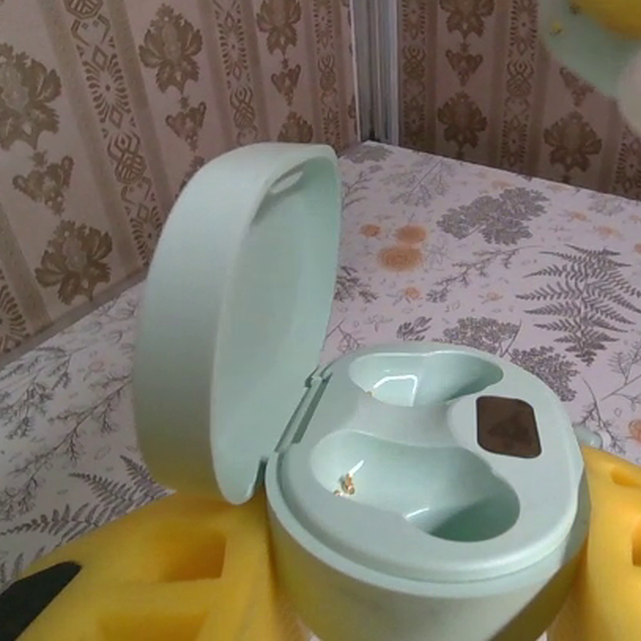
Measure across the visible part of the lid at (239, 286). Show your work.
True size ≈ 3.9 cm
Edges: (203, 493), (264, 144)
Apparent size = sqrt((264 - 203)^2 + (493 - 144)^2) = 354 px
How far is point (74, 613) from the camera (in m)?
0.054
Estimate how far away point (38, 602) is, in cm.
5.6
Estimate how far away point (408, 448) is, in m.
0.078
